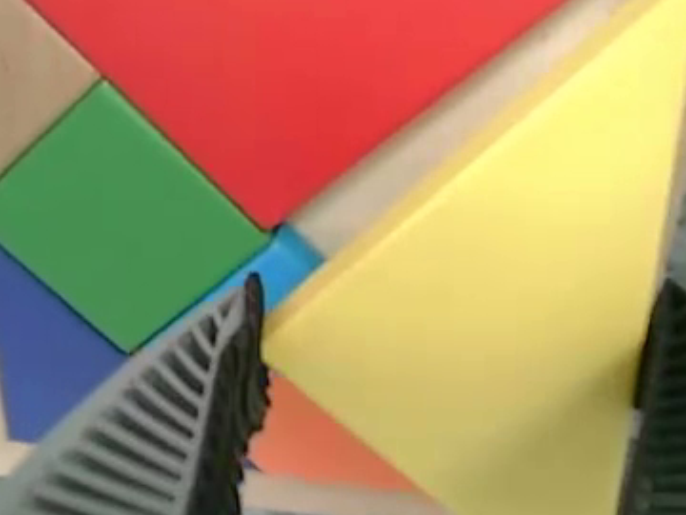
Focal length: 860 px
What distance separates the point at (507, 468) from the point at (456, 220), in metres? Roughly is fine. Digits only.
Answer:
0.04
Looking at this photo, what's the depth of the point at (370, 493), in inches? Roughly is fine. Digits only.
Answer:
6
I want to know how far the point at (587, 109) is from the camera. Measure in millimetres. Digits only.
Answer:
93
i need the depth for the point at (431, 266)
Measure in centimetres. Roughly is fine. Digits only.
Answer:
10
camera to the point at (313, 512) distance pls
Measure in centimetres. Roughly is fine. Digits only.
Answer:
17
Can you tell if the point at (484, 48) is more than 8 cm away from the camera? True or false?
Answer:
True
